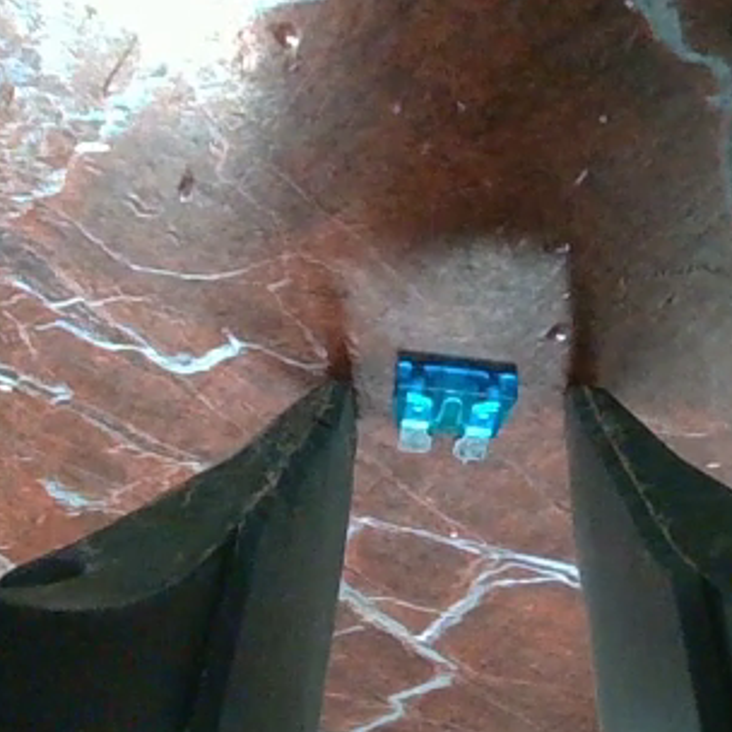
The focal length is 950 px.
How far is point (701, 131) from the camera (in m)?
0.122
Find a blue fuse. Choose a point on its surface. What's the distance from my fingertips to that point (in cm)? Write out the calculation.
Where the fingertips would meet: at (430, 401), depth ≈ 14.9 cm
Blue fuse: at (446, 398), depth ≈ 14.6 cm
Forward = object depth - fingertip depth = 14.6 - 14.9 = -0.3 cm
Right of the fingertips ≈ 0.3 cm
Down from the fingertips ≈ -0.1 cm
Total distance = √(forward² + right² + down²) = √((-0.3)² + 0.3² + (-0.1)²) = 0.4 cm
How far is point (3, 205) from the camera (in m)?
0.128
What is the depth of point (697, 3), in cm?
11.1
